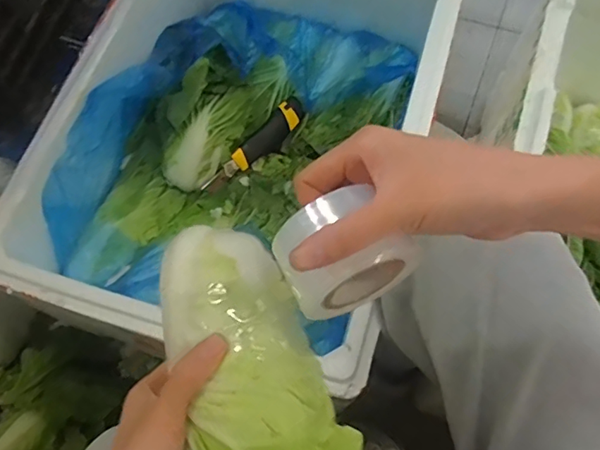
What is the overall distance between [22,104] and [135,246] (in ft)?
1.143

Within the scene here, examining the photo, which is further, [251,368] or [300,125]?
[300,125]

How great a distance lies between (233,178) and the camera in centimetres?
74.2

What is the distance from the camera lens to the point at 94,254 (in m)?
0.667

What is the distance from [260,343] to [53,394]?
20.17 inches

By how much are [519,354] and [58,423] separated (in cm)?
57.6

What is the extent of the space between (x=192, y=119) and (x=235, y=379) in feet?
1.731

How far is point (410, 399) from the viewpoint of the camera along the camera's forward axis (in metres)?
0.731

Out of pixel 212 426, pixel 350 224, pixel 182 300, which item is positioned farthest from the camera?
pixel 182 300

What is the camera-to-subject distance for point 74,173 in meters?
0.655

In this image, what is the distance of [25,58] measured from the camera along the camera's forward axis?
78.9cm

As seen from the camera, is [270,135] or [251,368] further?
[270,135]

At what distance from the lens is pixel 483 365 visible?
40.0 centimetres

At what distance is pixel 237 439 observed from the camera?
0.258 m

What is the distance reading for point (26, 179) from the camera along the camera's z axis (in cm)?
57.3

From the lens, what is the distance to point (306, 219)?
0.891ft

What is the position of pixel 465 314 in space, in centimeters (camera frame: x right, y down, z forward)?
(12.2, 6.7, 39.5)

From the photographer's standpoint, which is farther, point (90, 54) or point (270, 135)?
point (270, 135)

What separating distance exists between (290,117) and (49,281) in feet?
1.355

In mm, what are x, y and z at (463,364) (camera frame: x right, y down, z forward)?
(126, 107, 412)

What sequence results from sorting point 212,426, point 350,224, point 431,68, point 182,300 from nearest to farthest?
point 350,224 → point 212,426 → point 182,300 → point 431,68

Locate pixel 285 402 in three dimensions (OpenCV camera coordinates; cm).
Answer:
(-0.8, 9.1, 26.9)

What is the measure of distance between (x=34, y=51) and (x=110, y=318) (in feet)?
1.711
